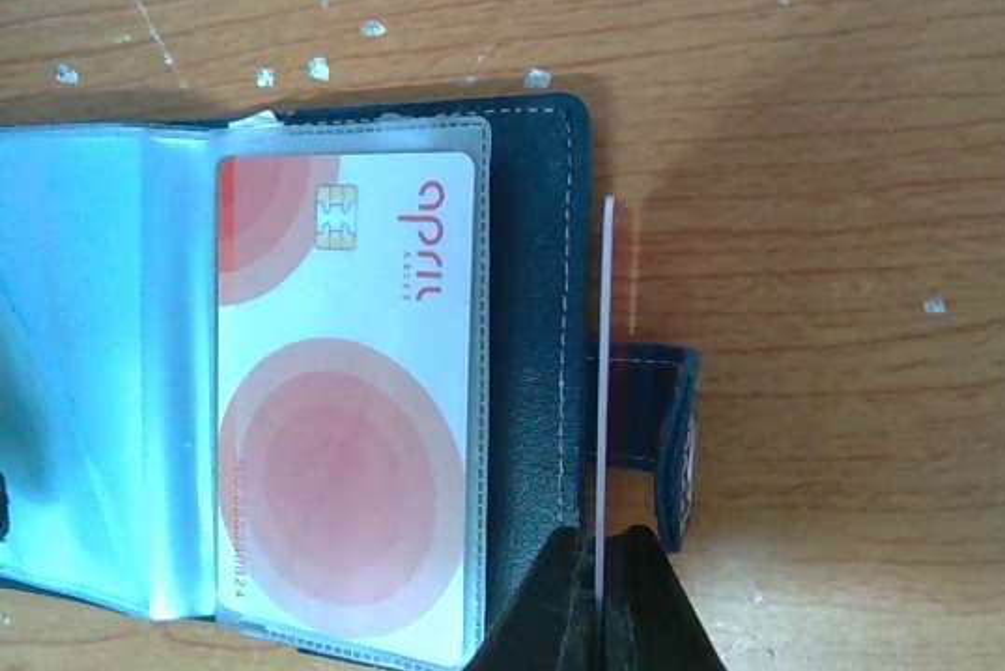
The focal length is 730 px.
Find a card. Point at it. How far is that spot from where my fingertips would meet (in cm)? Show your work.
Where the fingertips would meet: at (608, 557), depth ≈ 9.6 cm
Card: at (346, 260), depth ≈ 12.4 cm
Ahead = object depth - fingertip depth = 12.4 - 9.6 = 2.8 cm
Right of the fingertips ≈ -4.4 cm
Down from the fingertips ≈ -4.1 cm
Total distance = sqrt(ahead^2 + right^2 + down^2) = sqrt(2.8^2 + (-4.4)^2 + (-4.1)^2) = 6.6 cm
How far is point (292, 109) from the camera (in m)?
0.14
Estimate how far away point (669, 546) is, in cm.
12.2
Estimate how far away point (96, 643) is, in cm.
16.3
